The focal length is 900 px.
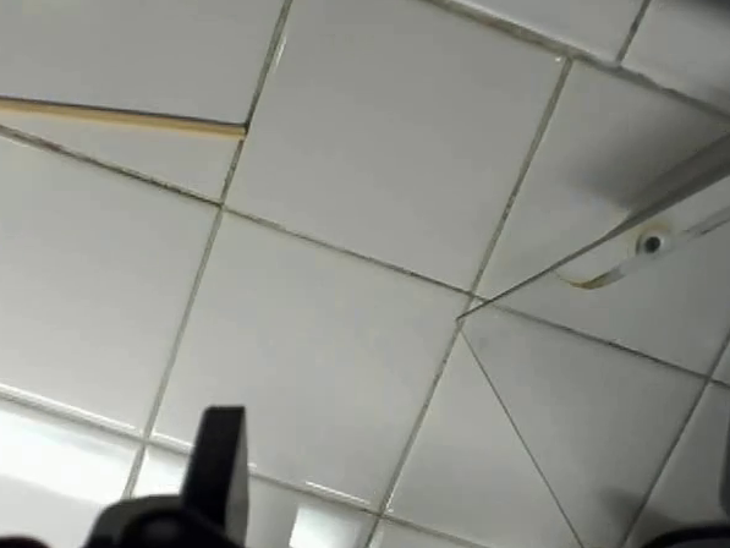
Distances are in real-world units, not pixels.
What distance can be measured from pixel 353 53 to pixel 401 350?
125 millimetres

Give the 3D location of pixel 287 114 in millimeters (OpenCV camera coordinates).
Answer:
(-31, -64, 362)

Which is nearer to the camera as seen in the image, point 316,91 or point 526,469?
point 316,91

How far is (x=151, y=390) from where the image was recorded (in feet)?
1.282

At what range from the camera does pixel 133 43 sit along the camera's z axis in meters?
0.354

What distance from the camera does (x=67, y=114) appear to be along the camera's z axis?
359 millimetres

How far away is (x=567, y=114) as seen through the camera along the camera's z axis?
36.5 centimetres

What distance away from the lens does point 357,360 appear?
39.0 cm

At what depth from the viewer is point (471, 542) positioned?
0.414 metres

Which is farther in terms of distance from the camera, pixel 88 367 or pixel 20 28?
pixel 88 367

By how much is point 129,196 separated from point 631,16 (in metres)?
0.210

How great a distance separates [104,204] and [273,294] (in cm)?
7.9

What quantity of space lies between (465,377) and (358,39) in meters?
0.149

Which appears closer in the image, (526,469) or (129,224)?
(129,224)

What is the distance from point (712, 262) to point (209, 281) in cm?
21.1

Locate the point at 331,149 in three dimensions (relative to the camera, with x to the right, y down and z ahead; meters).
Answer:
(-0.014, -0.050, 0.367)

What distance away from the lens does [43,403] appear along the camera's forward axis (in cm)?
39.1

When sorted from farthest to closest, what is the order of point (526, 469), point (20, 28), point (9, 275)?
point (526, 469) > point (9, 275) > point (20, 28)

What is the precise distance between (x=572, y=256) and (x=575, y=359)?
6.4 centimetres

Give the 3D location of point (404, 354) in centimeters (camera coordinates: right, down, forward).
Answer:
(1.7, 3.5, 39.0)

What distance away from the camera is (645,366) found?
1.292ft

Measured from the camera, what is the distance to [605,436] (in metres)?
0.402

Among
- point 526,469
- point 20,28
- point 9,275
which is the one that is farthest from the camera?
point 526,469
